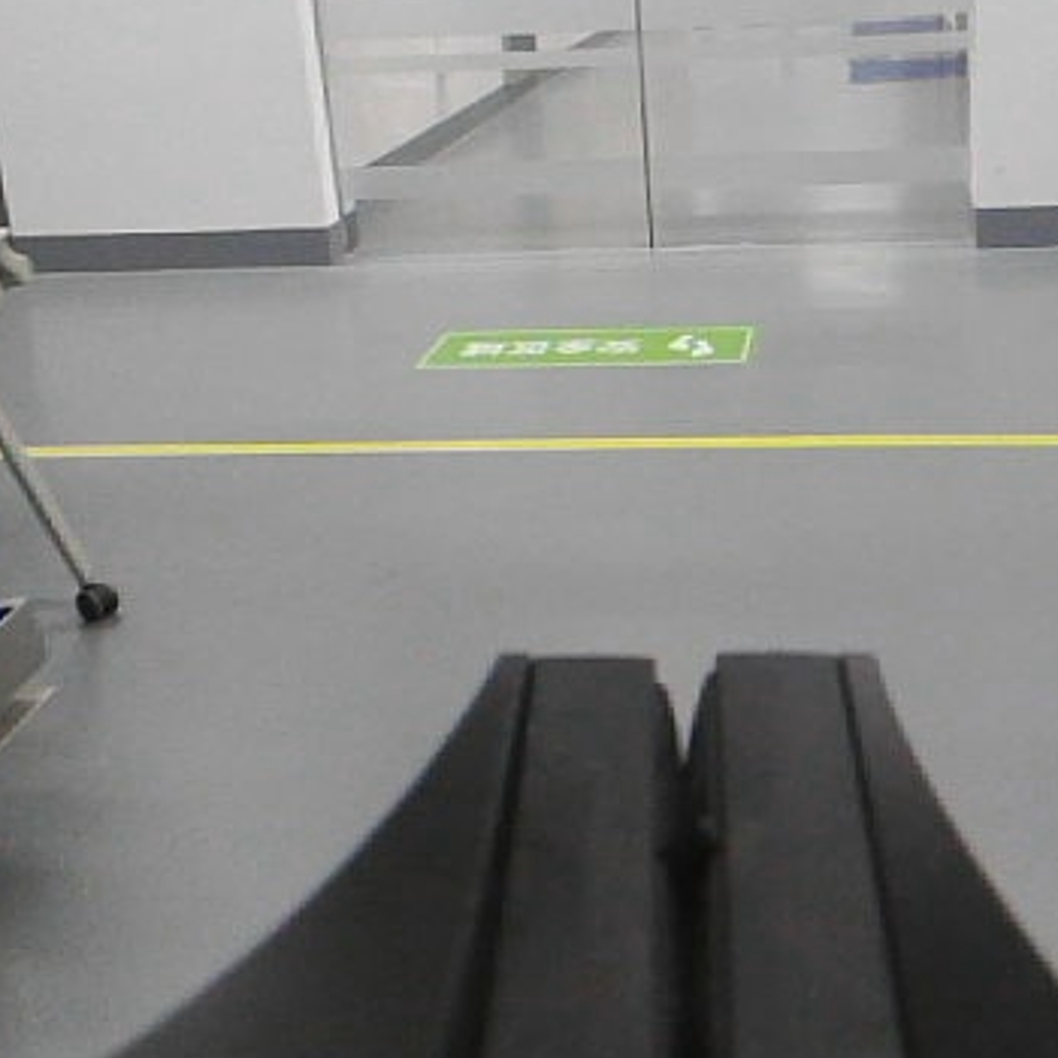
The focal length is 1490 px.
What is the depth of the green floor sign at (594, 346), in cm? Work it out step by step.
Physical span ≈ 73.8 cm
Edge pixels: (427, 350), (753, 344)
Span in the image = √((753 - 427)² + (350 - 344)²) = 326 px
Distance = focal length · physical span / span in the image = 1490 · 73.8 / 326 = 337.3 cm
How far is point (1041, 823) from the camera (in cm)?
160.2
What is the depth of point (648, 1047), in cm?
8.1
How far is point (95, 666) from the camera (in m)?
2.061
